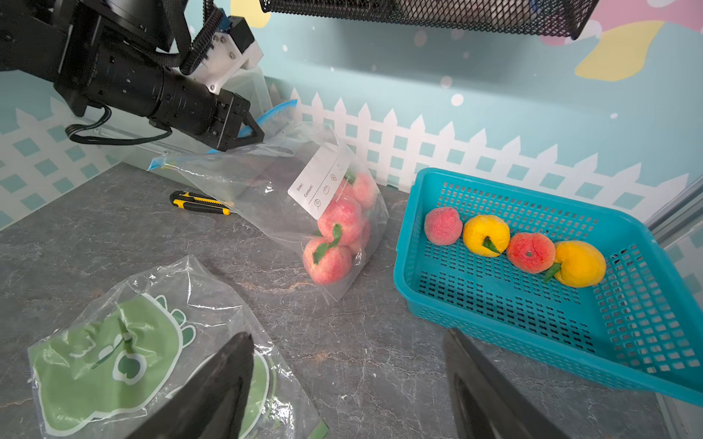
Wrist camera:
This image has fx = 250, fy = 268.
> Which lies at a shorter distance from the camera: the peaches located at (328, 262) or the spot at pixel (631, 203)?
the peaches located at (328, 262)
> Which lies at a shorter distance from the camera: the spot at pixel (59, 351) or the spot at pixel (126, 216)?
the spot at pixel (59, 351)
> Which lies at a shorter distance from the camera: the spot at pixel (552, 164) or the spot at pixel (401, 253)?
the spot at pixel (401, 253)
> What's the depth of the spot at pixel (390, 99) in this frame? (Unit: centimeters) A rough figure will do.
approximately 52 centimeters
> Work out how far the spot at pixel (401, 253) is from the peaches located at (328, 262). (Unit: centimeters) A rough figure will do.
approximately 11 centimeters
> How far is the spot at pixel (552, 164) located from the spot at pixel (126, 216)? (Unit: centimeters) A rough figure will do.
approximately 86 centimeters
